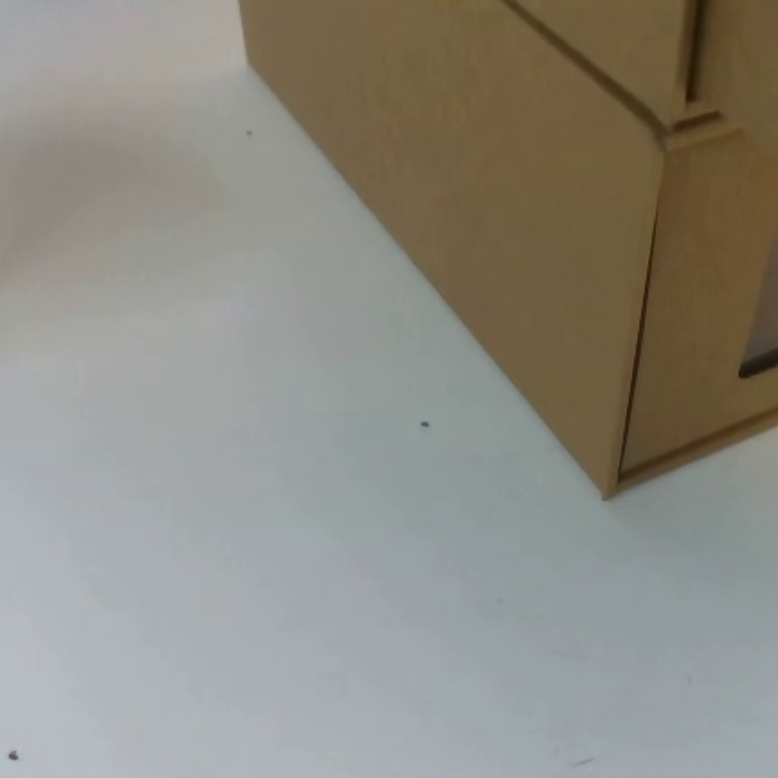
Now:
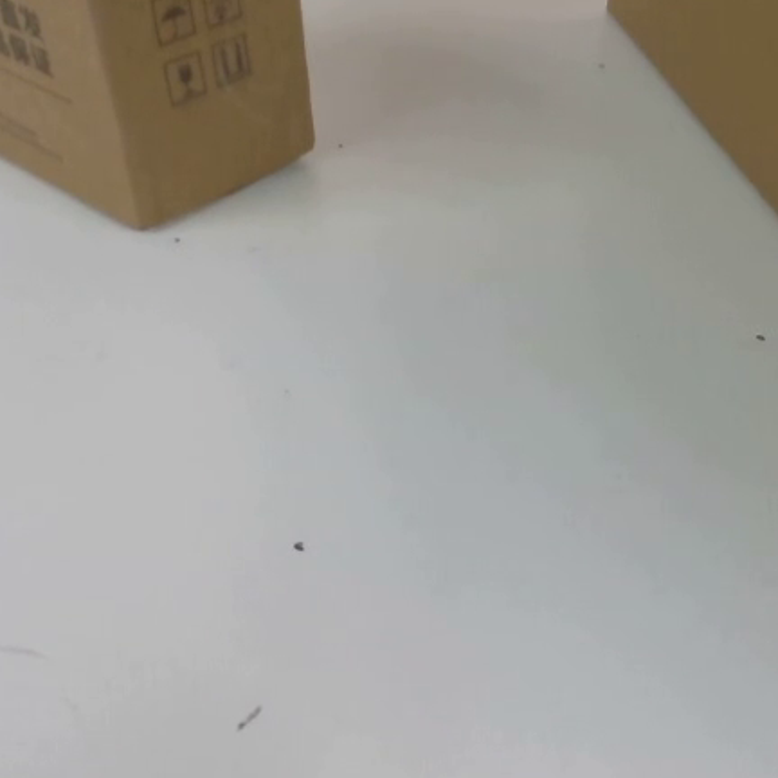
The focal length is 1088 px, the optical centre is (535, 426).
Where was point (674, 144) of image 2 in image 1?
[328, 217]
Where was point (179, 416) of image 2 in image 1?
out of view
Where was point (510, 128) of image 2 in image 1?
[165, 224]
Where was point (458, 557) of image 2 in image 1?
[167, 723]
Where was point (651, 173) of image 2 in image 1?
[309, 255]
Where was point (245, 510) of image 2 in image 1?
out of view
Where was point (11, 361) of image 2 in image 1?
out of view
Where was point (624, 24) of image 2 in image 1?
[264, 77]
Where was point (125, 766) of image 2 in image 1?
out of view
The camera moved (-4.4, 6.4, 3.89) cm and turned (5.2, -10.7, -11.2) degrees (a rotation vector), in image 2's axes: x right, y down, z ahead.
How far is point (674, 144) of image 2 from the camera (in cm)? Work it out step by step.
Match in image 1: (328, 217)
Lens distortion: small
Corrected for the turn = (328, 217) rotated by (-5.2, 10.7, 11.2) degrees = (567, 304)
Shift in y = 304 − 144 = 160 px
Pixels from centre = 304 − 426 = -122 px
Depth = (focal length × move down − pixels from centre × move ahead) ÷ shift = (1088 × 6.4 − (-122) × 3.89) ÷ 160 = (6963.2 − (-474.58)) ÷ 160 = 7437.78 ÷ 160 = 46.5 cm
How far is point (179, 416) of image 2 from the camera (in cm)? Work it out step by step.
Match in image 1: out of view, so can't triangulate
Estimated depth ≈ 32.6 cm
